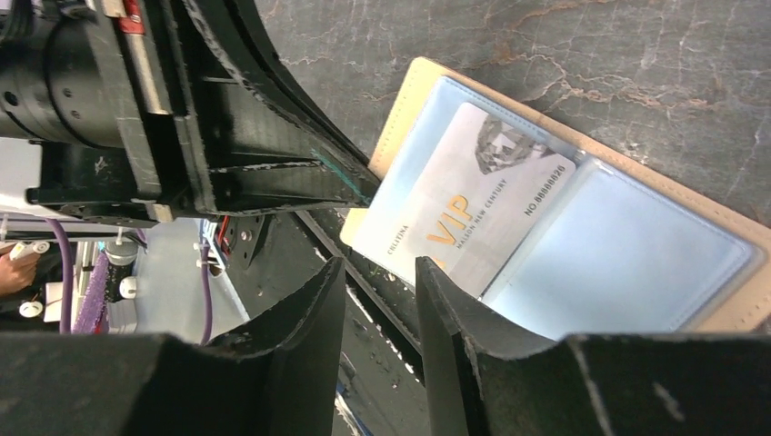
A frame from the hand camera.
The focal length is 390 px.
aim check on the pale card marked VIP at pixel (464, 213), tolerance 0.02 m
no
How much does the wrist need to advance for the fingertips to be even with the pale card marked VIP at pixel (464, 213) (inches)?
approximately 1.3 in
